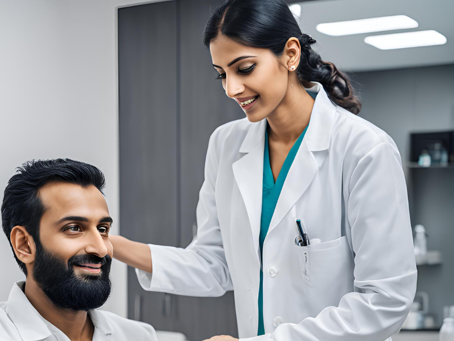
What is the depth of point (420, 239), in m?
2.39
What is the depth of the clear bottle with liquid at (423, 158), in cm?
238.5
